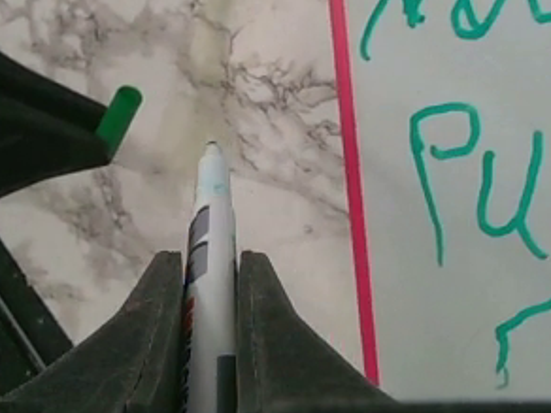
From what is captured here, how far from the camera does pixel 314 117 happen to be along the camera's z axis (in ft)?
1.44

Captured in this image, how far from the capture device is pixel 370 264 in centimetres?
30.0

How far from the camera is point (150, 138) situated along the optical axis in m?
0.48

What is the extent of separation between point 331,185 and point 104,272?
156 mm

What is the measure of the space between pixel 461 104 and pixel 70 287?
295 mm

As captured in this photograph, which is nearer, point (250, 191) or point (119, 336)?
point (119, 336)

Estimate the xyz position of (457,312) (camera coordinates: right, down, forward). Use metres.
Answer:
(0.070, 0.040, 0.289)

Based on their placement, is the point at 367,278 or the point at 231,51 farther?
the point at 231,51

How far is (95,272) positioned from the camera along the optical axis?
46.8cm

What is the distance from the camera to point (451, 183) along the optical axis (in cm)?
27.9

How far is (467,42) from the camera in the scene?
0.27 meters

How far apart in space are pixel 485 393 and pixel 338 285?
0.12 m

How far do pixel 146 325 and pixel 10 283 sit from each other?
426mm

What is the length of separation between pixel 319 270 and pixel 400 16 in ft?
0.56

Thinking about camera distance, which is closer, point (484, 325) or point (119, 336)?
point (119, 336)

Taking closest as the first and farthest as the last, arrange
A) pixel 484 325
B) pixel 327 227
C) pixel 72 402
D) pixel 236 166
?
pixel 72 402 → pixel 484 325 → pixel 327 227 → pixel 236 166

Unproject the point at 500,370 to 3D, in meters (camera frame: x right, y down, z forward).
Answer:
(0.085, 0.062, 0.287)

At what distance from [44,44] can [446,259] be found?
1.300 feet

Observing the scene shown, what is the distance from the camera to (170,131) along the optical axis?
0.48 m

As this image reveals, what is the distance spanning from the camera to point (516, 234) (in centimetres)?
27.4

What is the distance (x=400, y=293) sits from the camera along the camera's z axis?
297 millimetres

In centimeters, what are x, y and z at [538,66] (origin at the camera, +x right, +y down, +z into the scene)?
(9.1, -4.9, 25.8)

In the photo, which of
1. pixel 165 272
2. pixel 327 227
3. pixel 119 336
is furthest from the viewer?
pixel 327 227
